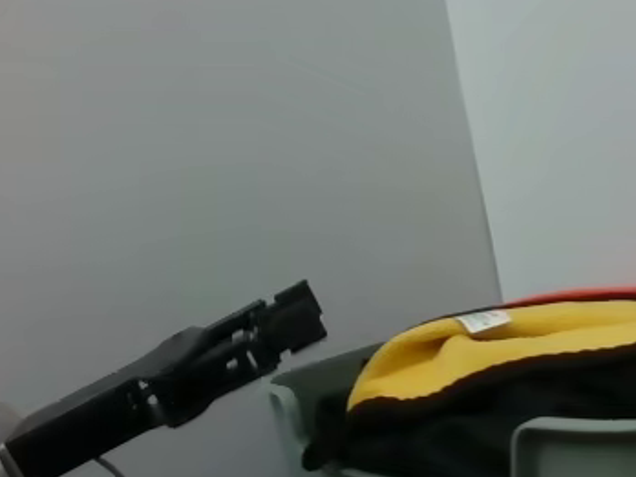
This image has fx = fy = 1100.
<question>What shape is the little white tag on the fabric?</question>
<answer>Roughly rectangular</answer>
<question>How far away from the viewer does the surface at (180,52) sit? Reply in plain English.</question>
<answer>It's about 80.4 cm away.</answer>
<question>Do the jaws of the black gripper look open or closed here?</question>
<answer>They look closed</answer>
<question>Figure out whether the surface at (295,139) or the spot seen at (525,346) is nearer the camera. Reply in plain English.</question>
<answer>The spot seen at (525,346) is nearer the lens.</answer>
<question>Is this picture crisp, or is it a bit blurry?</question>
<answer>It's somewhat soft and blurry, with little fine detail.</answer>
